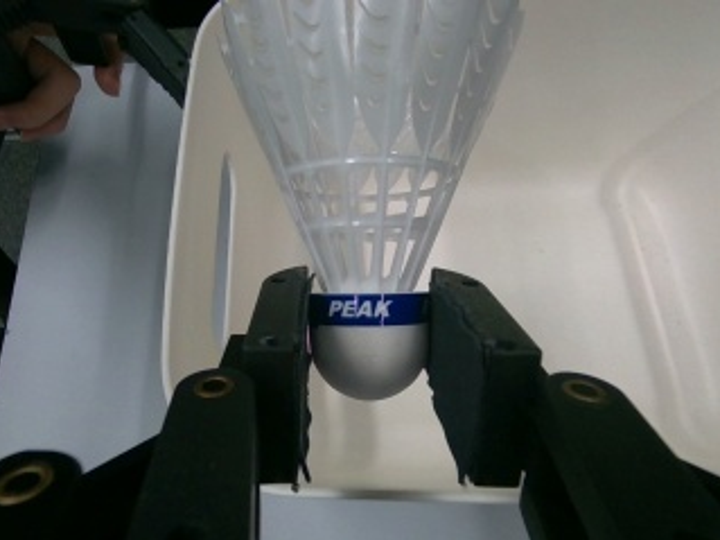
Input: Tell me the distance from the viewpoint to pixel (718, 82).
Output: 25.1 cm, roughly.
Input: So how far is pixel (558, 267) from pixel (610, 227)?
Output: Roughly 4.4 cm.
Input: For pixel (560, 48) and pixel (267, 405), which is farther from the camera?
Output: Pixel (560, 48) is the farther one.
Input: Which lies at the greater depth: pixel (610, 227) or pixel (326, 328)?
Output: Pixel (610, 227), by depth.
